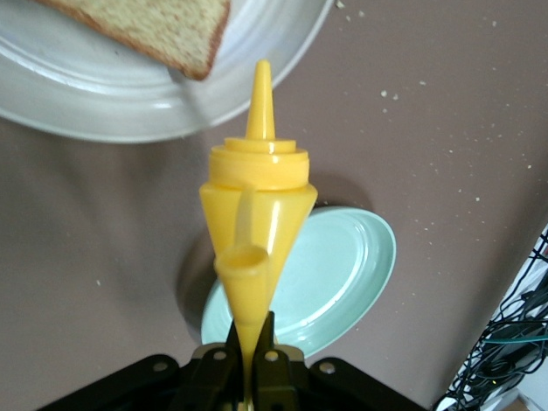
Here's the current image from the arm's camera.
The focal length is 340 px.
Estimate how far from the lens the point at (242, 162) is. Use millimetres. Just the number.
116

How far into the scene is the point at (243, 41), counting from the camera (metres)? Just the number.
0.178

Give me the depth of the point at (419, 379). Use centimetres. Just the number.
72.2

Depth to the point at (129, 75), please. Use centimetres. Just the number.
16.7

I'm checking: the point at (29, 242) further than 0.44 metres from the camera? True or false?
false

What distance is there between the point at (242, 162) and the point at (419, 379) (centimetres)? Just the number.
79.3

